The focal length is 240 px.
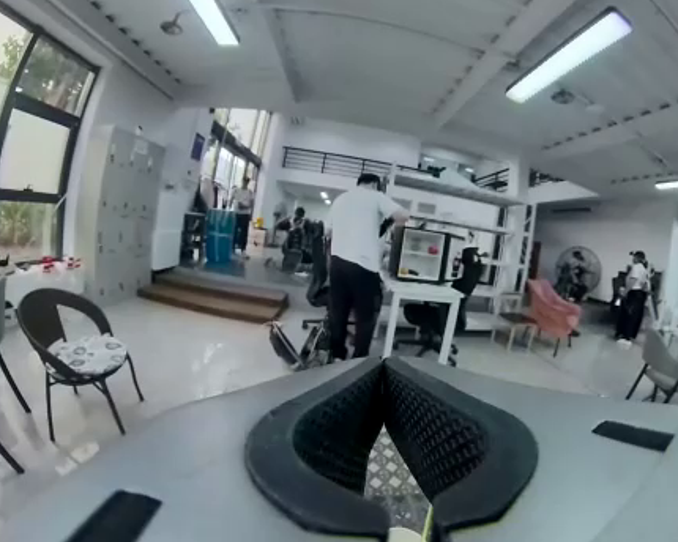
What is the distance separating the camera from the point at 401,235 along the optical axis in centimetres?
204.0

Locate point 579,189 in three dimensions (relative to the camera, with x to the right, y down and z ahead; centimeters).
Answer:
(487.4, -155.1, 322.2)

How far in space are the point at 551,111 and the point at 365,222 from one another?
2.656 metres

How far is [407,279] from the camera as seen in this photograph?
2087mm

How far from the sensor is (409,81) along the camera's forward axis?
204.2cm

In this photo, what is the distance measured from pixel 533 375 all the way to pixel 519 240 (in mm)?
1949

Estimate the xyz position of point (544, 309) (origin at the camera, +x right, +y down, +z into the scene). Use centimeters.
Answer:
(248.5, 55.3, 229.5)

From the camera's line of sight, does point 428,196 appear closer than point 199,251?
No

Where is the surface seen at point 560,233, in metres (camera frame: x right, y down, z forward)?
(5.256, -0.758, 4.207)

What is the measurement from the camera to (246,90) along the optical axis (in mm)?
2673

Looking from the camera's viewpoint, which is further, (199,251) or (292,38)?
(199,251)

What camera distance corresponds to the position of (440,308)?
1.979 m

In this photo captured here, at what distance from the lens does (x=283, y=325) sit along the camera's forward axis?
258.3 cm

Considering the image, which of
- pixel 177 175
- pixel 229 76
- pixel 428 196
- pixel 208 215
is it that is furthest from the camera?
pixel 428 196

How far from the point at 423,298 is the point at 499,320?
1.658 metres

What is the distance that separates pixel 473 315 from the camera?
116.96 inches

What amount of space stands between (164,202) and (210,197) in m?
1.544

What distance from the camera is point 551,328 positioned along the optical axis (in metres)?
2.231

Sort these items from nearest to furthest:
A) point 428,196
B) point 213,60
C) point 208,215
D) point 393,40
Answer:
point 393,40 < point 213,60 < point 208,215 < point 428,196

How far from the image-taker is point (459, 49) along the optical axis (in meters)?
1.382

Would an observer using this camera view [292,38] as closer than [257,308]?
Yes

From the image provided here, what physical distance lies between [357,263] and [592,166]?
432.5cm

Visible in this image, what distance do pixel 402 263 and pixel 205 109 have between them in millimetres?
4465
